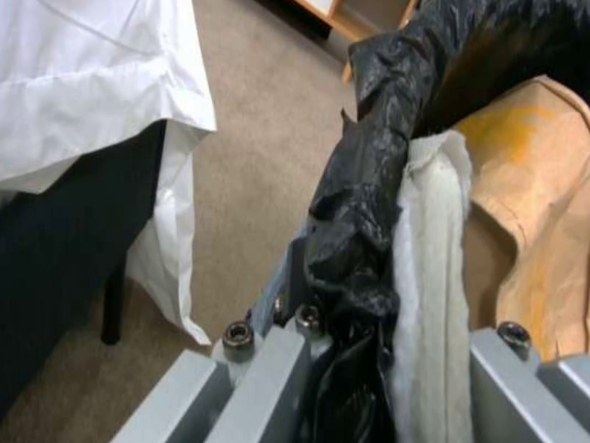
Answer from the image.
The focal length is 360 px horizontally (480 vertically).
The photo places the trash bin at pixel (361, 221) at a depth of 96 mm.
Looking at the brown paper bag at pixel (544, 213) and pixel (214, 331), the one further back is pixel (214, 331).
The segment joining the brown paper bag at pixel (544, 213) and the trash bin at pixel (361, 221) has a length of 68 mm.
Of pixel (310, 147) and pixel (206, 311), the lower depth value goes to pixel (206, 311).
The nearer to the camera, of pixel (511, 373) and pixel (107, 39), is pixel (511, 373).
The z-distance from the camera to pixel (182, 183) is 511 mm.
